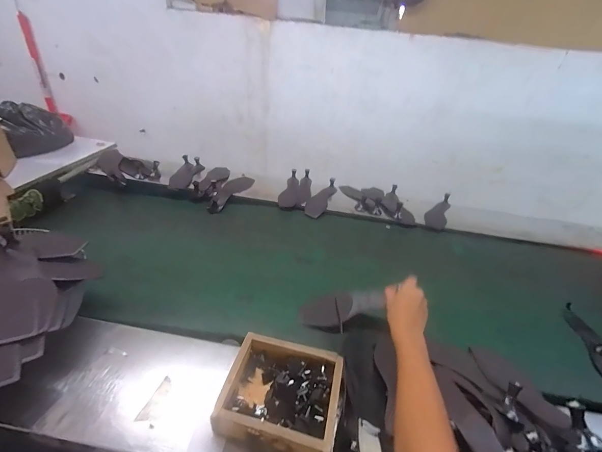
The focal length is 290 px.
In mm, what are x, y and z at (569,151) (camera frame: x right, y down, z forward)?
(1529, -427, 1658)

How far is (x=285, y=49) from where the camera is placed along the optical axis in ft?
5.22

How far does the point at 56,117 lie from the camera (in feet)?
3.71

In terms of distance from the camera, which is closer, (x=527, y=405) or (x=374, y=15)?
(x=527, y=405)

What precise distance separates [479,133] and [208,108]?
5.390 feet

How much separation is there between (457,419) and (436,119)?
1674 mm

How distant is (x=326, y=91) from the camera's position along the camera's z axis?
5.659 feet

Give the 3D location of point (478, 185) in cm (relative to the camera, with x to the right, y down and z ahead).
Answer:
(111.7, -25.6, 183.1)

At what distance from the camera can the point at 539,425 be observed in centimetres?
45.9

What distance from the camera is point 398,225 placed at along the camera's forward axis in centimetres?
102.9

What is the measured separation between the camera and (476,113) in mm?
1661

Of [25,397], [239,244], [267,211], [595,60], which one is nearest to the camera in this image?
[25,397]

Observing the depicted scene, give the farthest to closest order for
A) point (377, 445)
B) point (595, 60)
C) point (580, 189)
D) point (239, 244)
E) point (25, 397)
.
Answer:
point (580, 189) > point (595, 60) > point (239, 244) > point (25, 397) > point (377, 445)

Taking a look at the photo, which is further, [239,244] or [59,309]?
[239,244]

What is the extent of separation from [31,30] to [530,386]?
2.61m

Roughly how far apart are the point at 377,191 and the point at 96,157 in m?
1.13

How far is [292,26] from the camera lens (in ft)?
4.98

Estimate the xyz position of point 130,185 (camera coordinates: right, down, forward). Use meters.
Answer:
(-0.633, -0.149, 1.078)

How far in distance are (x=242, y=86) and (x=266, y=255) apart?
4.303 feet

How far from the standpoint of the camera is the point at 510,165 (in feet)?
5.63

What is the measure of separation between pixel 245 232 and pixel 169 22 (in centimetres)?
143.1

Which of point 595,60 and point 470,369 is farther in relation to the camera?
point 595,60

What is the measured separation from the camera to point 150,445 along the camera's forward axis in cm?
44.1
